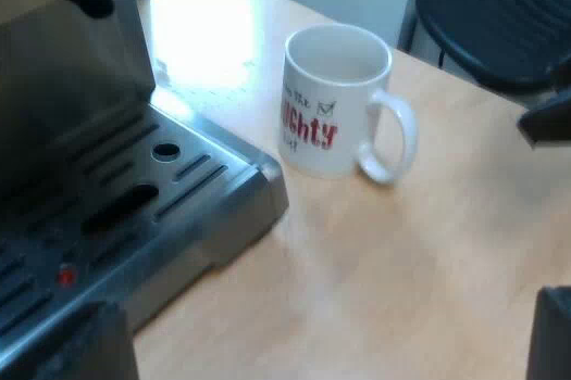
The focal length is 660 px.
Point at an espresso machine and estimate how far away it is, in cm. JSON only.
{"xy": [97, 198], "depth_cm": 40.7}
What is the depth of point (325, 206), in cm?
50.3
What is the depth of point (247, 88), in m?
0.598
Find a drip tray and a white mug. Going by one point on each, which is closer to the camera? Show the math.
Drip tray: pixel (148, 201), depth ≈ 41.3 cm
White mug: pixel (336, 62), depth ≈ 53.2 cm
Depths: 41.3 < 53.2
Closer: drip tray
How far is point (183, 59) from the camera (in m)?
0.620
